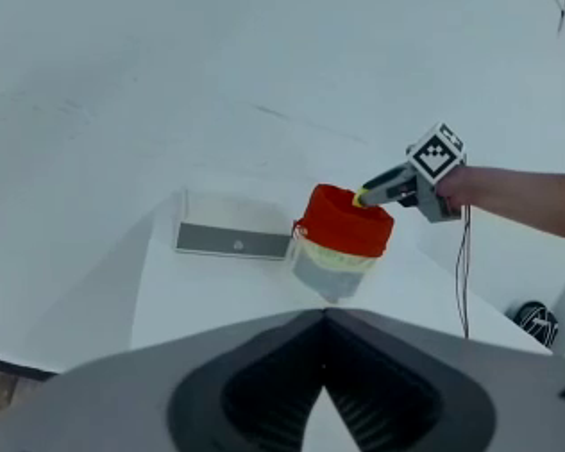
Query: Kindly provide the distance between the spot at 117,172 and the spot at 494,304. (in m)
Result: It's about 2.015 m.
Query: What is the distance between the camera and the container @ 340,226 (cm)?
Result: About 46.9 cm.
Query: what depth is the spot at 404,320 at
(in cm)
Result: Approximately 52.4 cm.
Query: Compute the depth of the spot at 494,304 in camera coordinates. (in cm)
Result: About 141.7 cm from the camera.
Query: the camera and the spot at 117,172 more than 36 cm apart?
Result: Yes
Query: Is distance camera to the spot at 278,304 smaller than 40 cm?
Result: No
